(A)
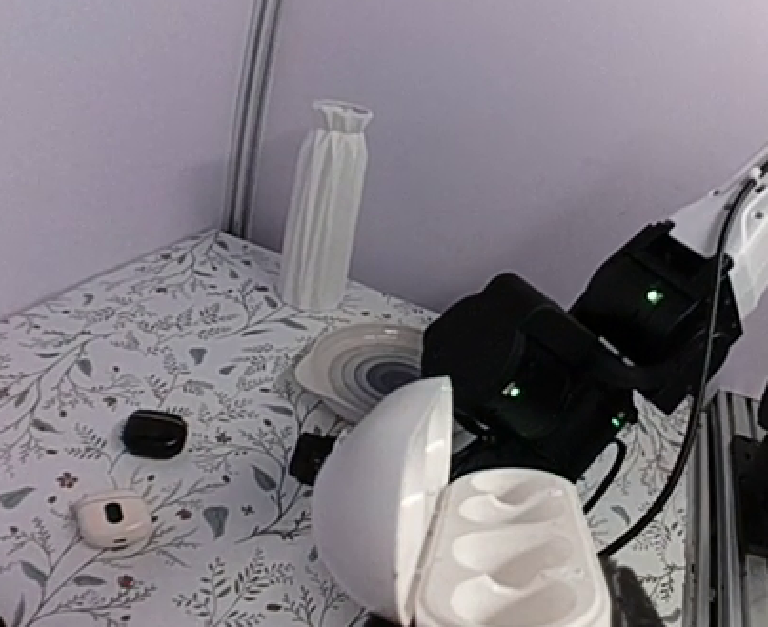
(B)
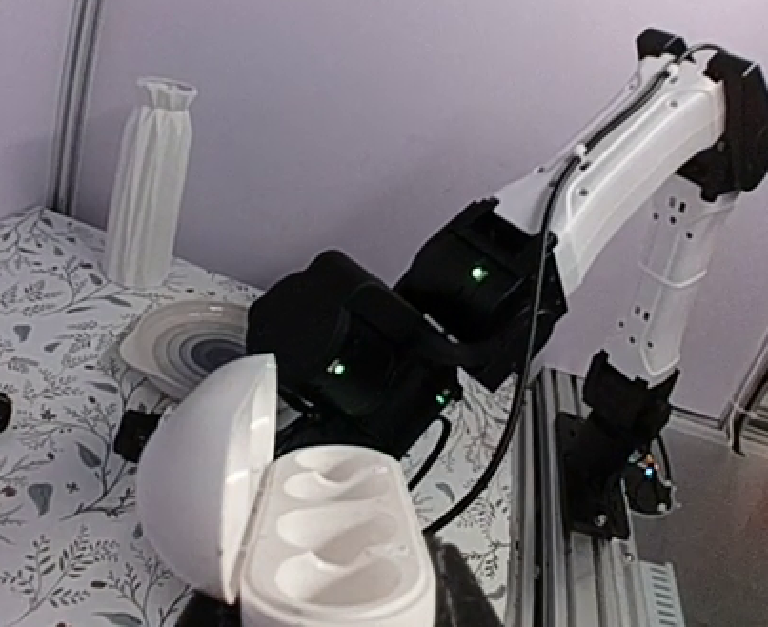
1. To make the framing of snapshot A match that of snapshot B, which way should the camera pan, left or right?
right
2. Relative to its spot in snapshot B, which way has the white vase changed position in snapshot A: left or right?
right
